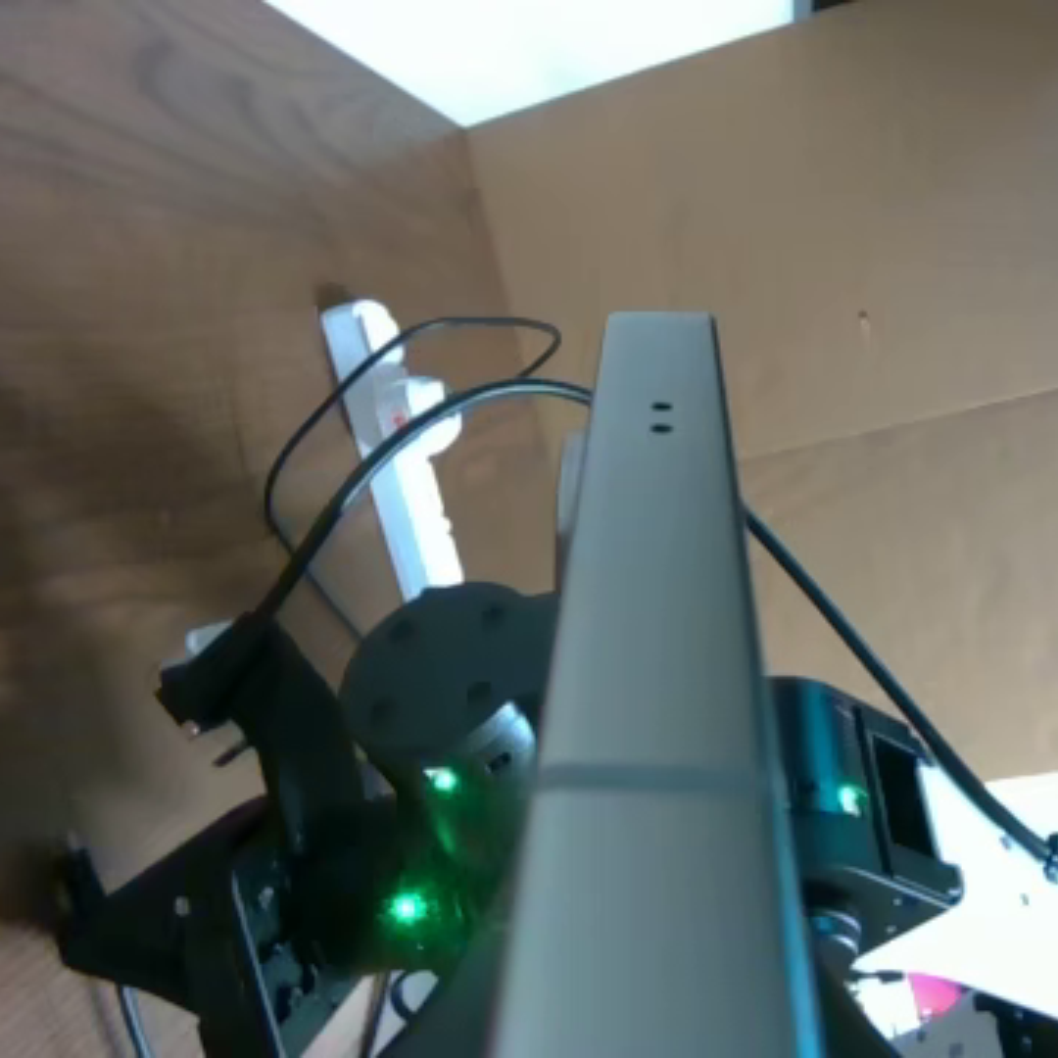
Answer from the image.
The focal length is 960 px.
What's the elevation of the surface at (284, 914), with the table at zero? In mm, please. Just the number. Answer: 108
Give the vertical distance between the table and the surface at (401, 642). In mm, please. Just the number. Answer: 173
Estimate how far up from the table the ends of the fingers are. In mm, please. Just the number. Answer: 268
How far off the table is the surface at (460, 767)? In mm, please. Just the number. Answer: 193
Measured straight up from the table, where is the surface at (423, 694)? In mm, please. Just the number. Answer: 182
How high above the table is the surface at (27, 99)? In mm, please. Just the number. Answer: 0
